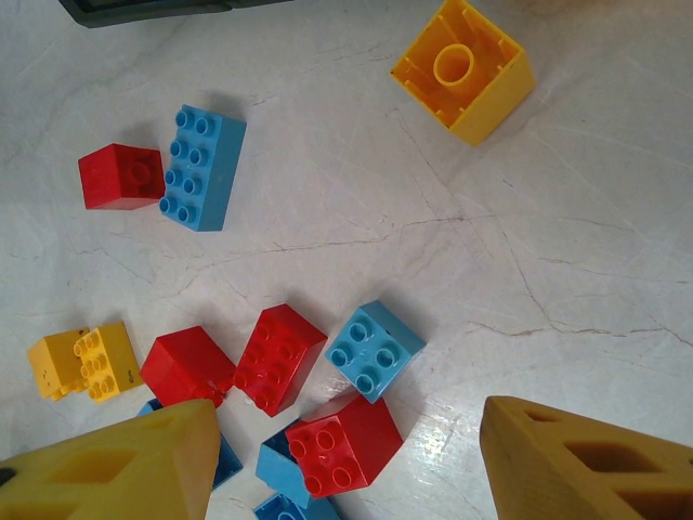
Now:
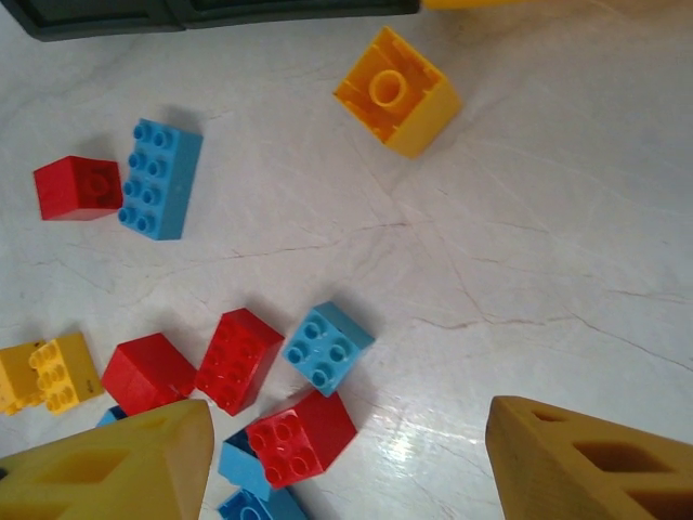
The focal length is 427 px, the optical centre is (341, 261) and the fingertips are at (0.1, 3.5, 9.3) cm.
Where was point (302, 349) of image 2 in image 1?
[347, 351]
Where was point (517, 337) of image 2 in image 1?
[590, 349]
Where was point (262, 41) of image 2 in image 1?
[310, 20]
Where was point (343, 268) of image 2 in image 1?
[393, 265]
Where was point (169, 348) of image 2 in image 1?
[208, 342]
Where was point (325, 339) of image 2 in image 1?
[372, 341]
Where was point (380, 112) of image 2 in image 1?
[444, 92]
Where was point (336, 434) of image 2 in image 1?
[381, 444]
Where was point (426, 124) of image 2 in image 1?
[494, 106]
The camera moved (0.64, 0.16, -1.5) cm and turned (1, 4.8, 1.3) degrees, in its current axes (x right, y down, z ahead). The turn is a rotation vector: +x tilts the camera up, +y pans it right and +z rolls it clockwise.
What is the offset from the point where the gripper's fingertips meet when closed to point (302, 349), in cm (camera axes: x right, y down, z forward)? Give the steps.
Same point in image 1: (347, 351)
Lens distortion: small
Without the rotation = (347, 351) rotated by (-1, -4.8, -1.3) degrees = (313, 359)
Disparity in x = 313 − 302 = 11 px
Pixels from centre = 313 − 341 = -28 px
Depth = (focal length × move right − pixels from centre × move ahead) / disparity = (427 × 0.64 − (-28) × (-1.5)) / 11 = (273.28 − 42) / 11 = 231.28 / 11 = 21.0 cm
Right of the camera = (x − centre x) × depth / focal length = (302 − 341) × 21.0 / 427 = -1.9 cm
Down from the camera = (y − centre y) × depth / focal length = (349 − 261) × 21.0 / 427 = 4.3 cm
From the fingertips = (right, down, depth) − fingertips = (-1.9, 4.3, 21.0) − (0.1, 3.5, 9.3) = (-2.0, 0.8, 11.7) cm
Between the fingers? no
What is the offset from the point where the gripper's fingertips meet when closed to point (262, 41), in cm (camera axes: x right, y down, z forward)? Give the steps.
Same point in image 1: (310, 20)
Lens distortion: small
Without the rotation = (310, 20) rotated by (-1, -4.8, -1.3) degrees = (269, 29)
Disparity in y = 29 − 41 = -12 px
Pixels from centre = 29 − 261 = -232 px
Depth = (focal length × move down − pixels from centre × move ahead) / disparity = (427 × 0.16 − (-232) × (-1.5)) / (-12) = (68.32 − 348) / (-12) = -279.68 / (-12) = 23.3 cm
Right of the camera = (x − centre x) × depth / focal length = (262 − 341) × 23.3 / 427 = -4.3 cm
Down from the camera = (y − centre y) × depth / focal length = (41 − 261) × 23.3 / 427 = -12.0 cm
From the fingertips = (right, down, depth) − fingertips = (-4.3, -12.0, 23.3) − (0.1, 3.5, 9.3) = (-4.4, -15.5, 14.0) cm
Between the fingers? no
